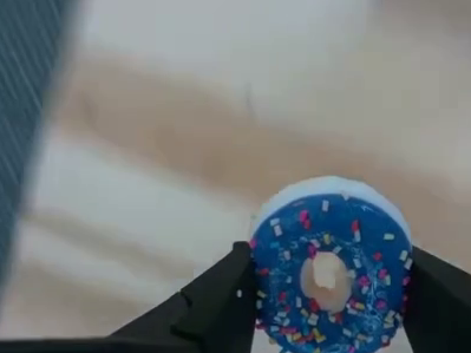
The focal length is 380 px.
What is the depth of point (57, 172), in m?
0.158
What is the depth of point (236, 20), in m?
0.140
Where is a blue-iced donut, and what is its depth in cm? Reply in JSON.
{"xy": [328, 216], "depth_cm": 8.8}
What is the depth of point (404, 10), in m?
0.136
